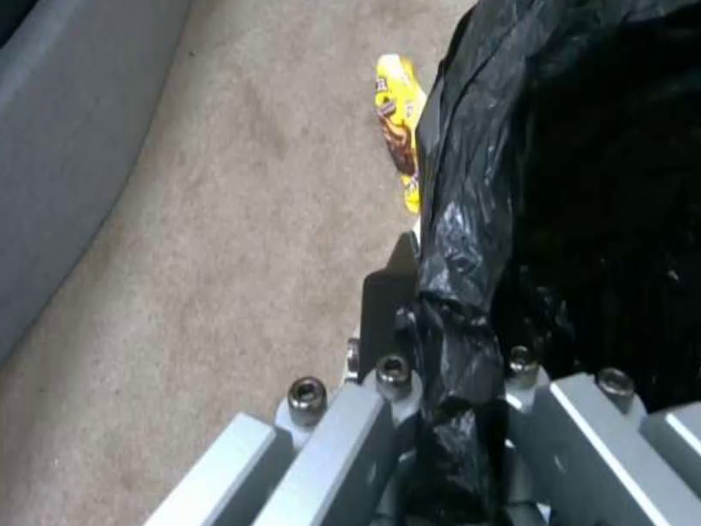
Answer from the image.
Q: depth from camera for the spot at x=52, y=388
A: 19.5 inches
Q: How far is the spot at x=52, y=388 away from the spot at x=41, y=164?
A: 7.7 inches
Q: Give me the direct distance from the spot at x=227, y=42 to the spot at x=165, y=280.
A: 14.2 inches
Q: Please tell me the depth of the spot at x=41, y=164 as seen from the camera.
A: 19.8 inches
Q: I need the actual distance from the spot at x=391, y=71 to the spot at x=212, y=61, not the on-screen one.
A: 12.9 inches
